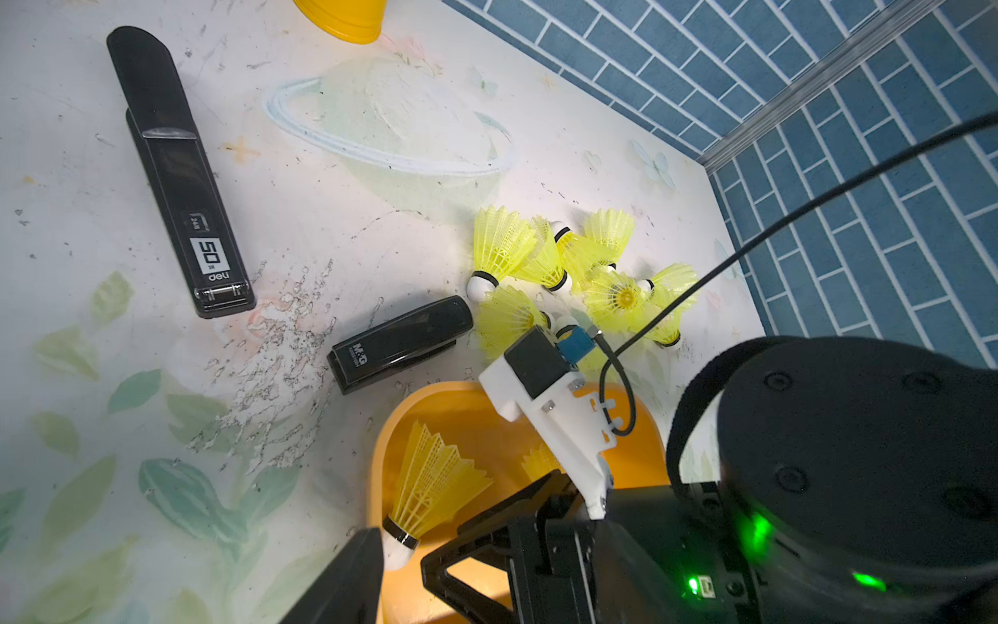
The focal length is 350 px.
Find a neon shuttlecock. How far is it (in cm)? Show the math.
Location: (504, 235)
Endpoints: (473, 252), (524, 259)
Size in the image = √((524 - 473)² + (259 - 252)²) = 51 px
Physical size ≈ 4.8 cm
Depth = focal length · physical size / size in the image = 350 · 4.8 / 51 = 32.9 cm
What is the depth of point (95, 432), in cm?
18.1
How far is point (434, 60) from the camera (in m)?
0.419
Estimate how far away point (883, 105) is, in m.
0.544
